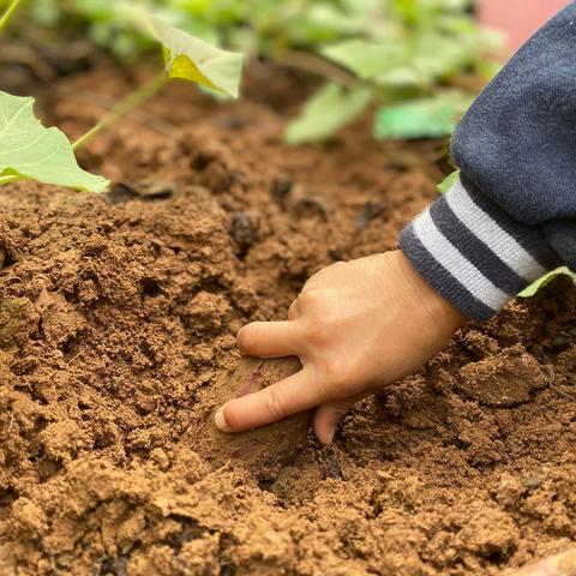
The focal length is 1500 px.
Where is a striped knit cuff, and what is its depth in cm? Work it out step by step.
Location: (475, 252)
Opposite edges: (408, 226), (538, 277)
Apparent size = sqrt((538 - 408)^2 + (277 - 226)^2) = 140 px
Real size: about 6.8 cm
Distance from the camera = focal length * real size / apparent size = 1500 * 6.8 / 140 = 72.9 cm
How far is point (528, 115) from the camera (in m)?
0.716
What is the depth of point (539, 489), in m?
0.704
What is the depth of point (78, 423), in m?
0.722
